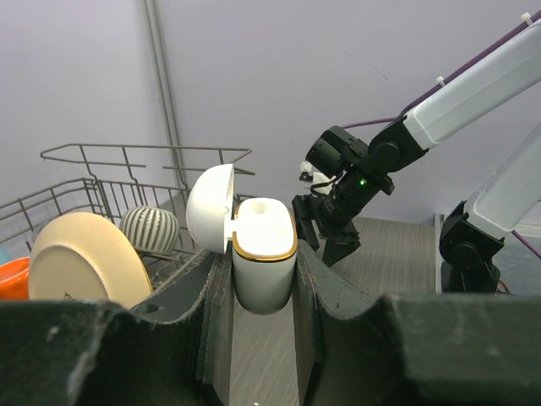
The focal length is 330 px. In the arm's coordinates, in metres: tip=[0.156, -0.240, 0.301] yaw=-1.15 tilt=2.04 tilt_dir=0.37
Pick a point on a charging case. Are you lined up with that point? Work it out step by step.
Charging case: at (262, 233)
Spot straight below the gripper: (263, 245)
Error right in the image: about 0.002 m
Error up in the image: about -0.026 m, after correcting for the viewing angle (in raw pixels, the point is above the landing spot)
Image right, in the arm's axes = (cos(yaw), sin(yaw)) = (cos(-1.15), sin(-1.15)) = (0.408, -0.913)
Image up, in the arm's axes = (-sin(yaw), cos(yaw)) = (0.913, 0.408)
Move = error right * image right + error up * image up = 0.002 * (0.408, -0.913) + (-0.026) * (0.913, 0.408) = (-0.023, -0.012) m
New position = tip + move = (0.156, -0.240) + (-0.023, -0.012) = (0.133, -0.252) m
Distance to move = sqrt((-0.023)^2 + (-0.012)^2) = 0.026 m
Lined up (within 0.02 m)? 0.026 >= 0.02, so no
